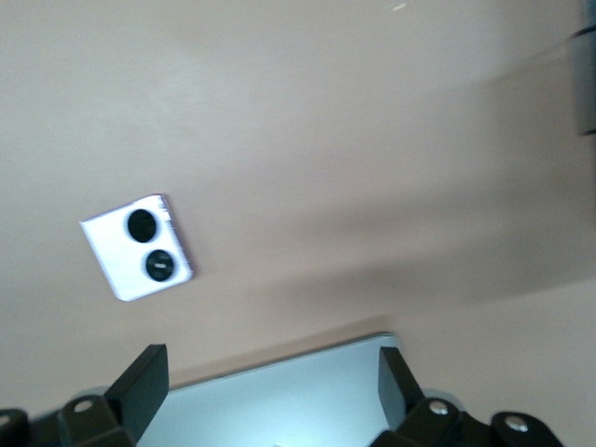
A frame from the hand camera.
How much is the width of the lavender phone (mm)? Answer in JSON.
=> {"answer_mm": 82}
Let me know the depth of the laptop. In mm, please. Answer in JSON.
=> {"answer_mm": 372}
